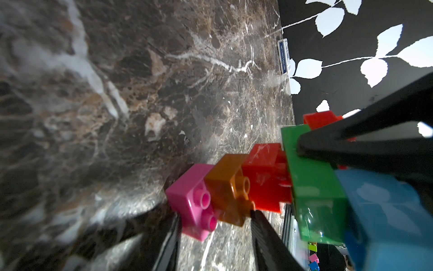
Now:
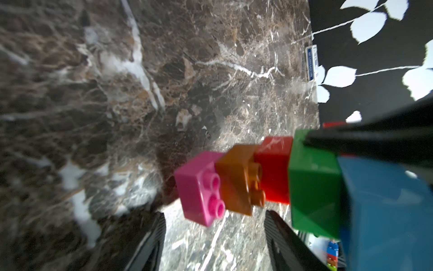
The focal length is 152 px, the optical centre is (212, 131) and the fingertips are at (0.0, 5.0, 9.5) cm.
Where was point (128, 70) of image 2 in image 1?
[66, 66]
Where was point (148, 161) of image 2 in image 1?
[109, 187]
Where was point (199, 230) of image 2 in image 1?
[186, 253]
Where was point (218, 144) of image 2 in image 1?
[199, 149]
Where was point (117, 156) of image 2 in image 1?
[59, 189]
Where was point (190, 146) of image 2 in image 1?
[166, 157]
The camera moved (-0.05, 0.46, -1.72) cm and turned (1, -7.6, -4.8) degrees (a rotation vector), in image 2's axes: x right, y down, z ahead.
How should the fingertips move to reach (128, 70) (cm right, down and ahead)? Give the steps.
In image 1: (66, 66)
Lens distortion: small
Without the rotation = (66, 66) rotated by (-1, 7.6, 4.8) degrees = (106, 66)
Shift in x = 106 − 128 = -22 px
Pixels from centre = 106 − 212 = -106 px
Depth = (focal length × move right − pixels from centre × move ahead) ÷ shift = (152 × (-0.05) − (-106) × (-1.72)) ÷ (-22) = (-7.6 − 182.32) ÷ (-22) = -189.92 ÷ (-22) = 8.6 cm
Right of the camera ≈ -4.8 cm
Down from the camera ≈ -3.2 cm
Offset = (right, down, depth) − fingertips = (-4.8, -3.2, 8.6) − (0.0, 5.0, 9.5) = (-4.8, -8.2, -0.9) cm
Is that point where the fingertips would close? no
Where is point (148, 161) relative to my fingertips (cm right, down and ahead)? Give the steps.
In image 1: (109, 187)
Lens distortion: small
Without the rotation = (109, 187) rotated by (-1, 7.6, 4.8) degrees = (132, 178)
Shift in y = 178 − 161 = 17 px
Pixels from centre = 178 − 131 = 47 px
Depth = (focal length × move down − pixels from centre × move ahead) ÷ shift = (152 × 0.46 − 47 × (-1.72)) ÷ 17 = (69.92 − (-80.84)) ÷ 17 = 150.76 ÷ 17 = 8.9 cm
Right of the camera ≈ -3.8 cm
Down from the camera ≈ 1.6 cm
Offset = (right, down, depth) − fingertips = (-3.8, 1.6, 8.9) − (0.0, 5.0, 9.5) = (-3.8, -3.4, -0.6) cm
Is that point where the fingertips would close? no
